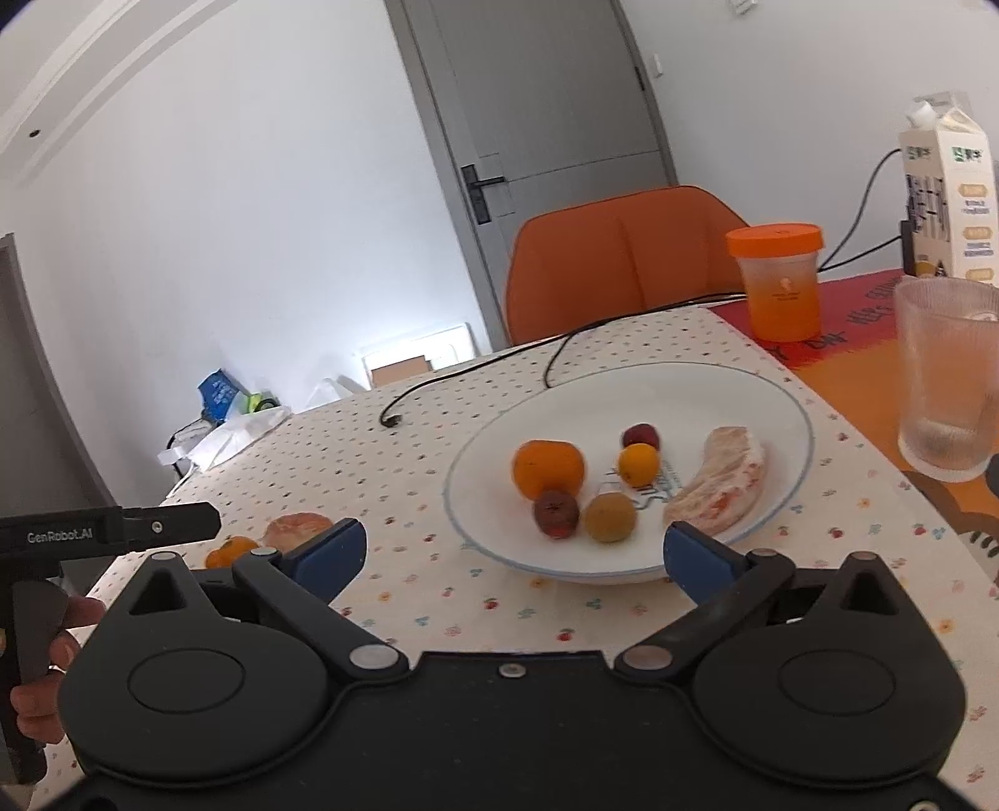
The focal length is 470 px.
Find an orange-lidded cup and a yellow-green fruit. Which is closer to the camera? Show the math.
Orange-lidded cup: pixel (780, 281), depth ~ 37.4 cm
Yellow-green fruit: pixel (609, 516), depth ~ 22.3 cm
Depths: 22.3 < 37.4
Closer: yellow-green fruit
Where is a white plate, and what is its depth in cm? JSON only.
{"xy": [562, 399], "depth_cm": 34.0}
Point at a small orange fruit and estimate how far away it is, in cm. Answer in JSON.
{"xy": [637, 463], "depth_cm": 25.7}
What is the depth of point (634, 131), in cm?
152.5
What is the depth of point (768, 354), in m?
0.370
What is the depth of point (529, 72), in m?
1.427
